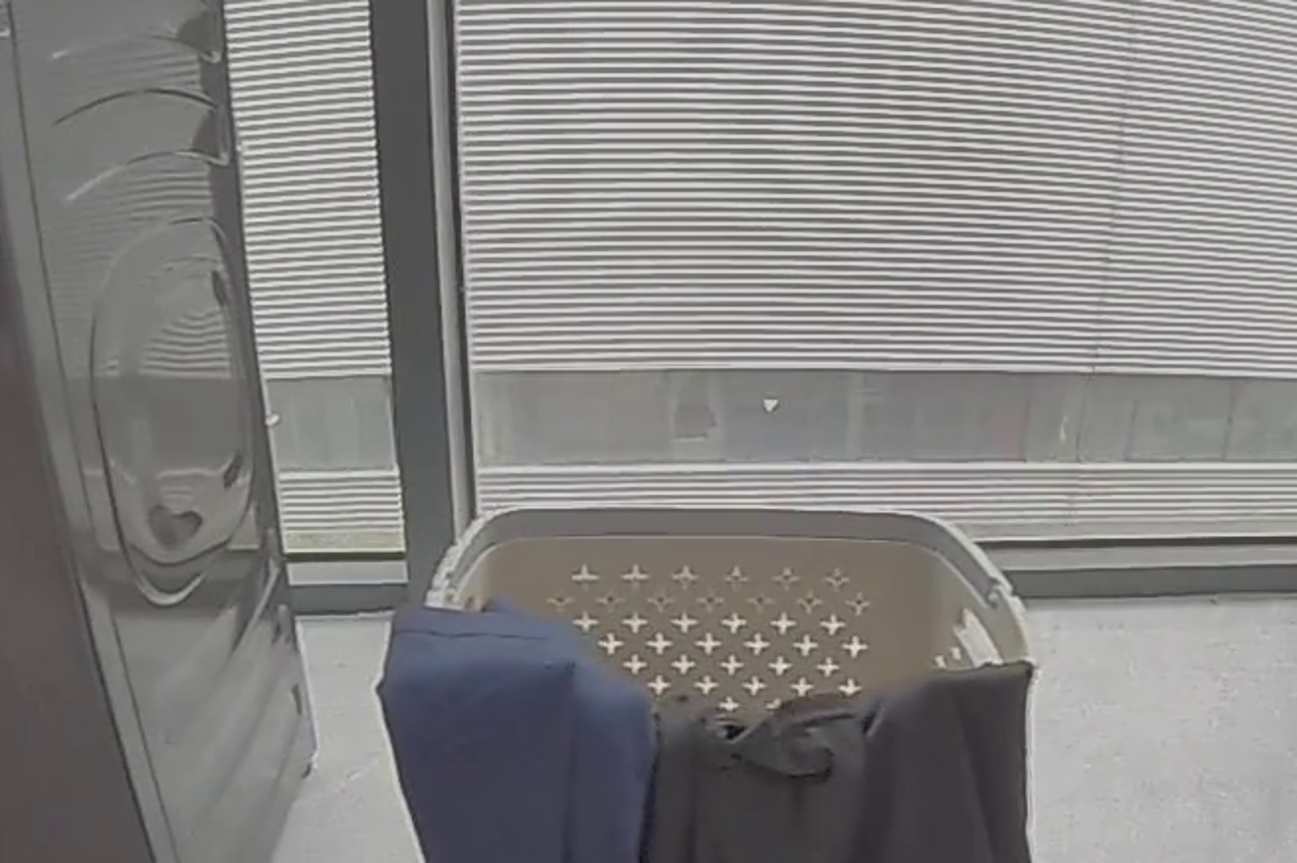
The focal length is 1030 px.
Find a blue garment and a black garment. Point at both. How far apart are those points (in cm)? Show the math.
Blue garment: pixel (513, 733), depth: about 55.6 cm
Black garment: pixel (842, 848), depth: about 55.9 cm
Gap in the image plane: about 19.6 cm
Depth gap = 55.9 - 55.6 = 0.3 cm
Straight-line distance = sqrt(gap in the image plane^2 + depth gap^2) = sqrt(19.6^2 + 0.3^2) = 19.6 cm
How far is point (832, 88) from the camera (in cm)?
118.0
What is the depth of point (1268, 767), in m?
1.014
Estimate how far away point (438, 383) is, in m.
1.176
